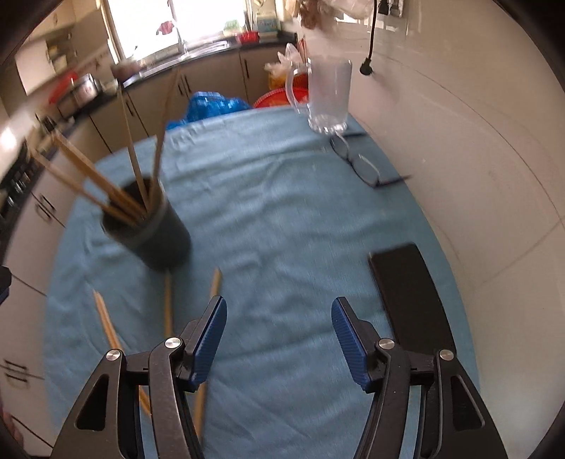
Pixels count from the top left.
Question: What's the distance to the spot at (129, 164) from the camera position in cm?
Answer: 39.3 cm

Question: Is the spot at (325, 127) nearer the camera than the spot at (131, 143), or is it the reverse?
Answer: The spot at (131, 143)

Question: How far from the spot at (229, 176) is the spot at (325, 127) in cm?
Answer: 21.2 cm

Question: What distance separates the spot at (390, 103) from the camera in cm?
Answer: 41.2 cm

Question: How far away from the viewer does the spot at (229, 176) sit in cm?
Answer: 33.1 cm

